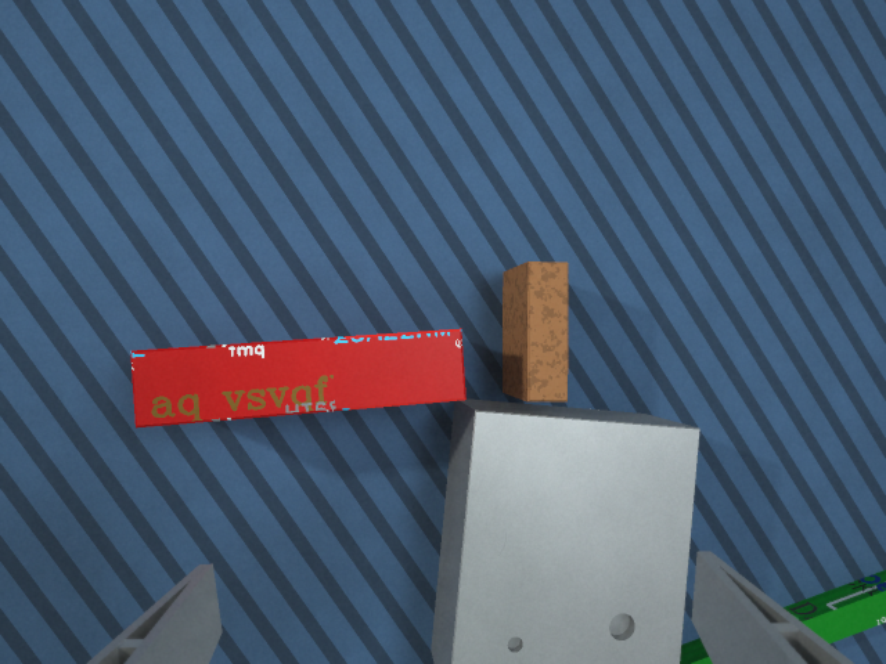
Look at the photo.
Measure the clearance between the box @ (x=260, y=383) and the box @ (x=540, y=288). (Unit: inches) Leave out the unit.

1.0

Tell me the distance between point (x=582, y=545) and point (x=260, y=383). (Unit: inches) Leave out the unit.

5.1

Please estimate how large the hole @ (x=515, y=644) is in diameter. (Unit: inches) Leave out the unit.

0.2

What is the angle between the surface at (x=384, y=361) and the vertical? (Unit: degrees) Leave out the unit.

90

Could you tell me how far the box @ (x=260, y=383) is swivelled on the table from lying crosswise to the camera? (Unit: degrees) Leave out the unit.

4

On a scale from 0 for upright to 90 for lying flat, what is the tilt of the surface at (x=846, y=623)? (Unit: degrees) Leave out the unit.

90

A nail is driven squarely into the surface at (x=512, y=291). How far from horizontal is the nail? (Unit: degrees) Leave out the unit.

0

